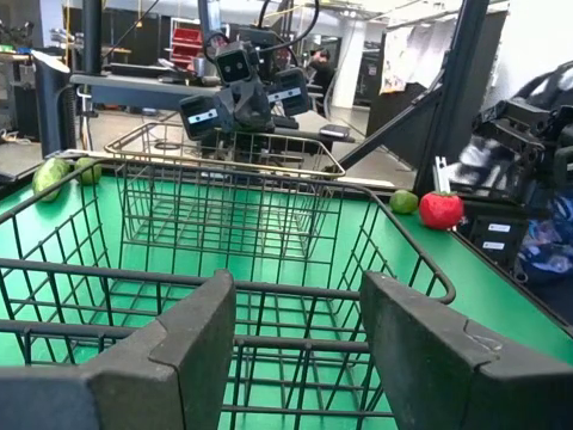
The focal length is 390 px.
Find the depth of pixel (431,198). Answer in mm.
It's roughly 683 millimetres from the lens.
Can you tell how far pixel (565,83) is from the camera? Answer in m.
Roughly 0.82 metres.
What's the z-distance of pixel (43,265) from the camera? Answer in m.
Looks like 0.20 metres.
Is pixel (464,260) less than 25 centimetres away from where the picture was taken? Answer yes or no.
no
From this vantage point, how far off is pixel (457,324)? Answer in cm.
The camera is 7 centimetres from pixel (457,324).
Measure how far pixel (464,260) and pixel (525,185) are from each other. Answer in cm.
The distance is about 41 centimetres.
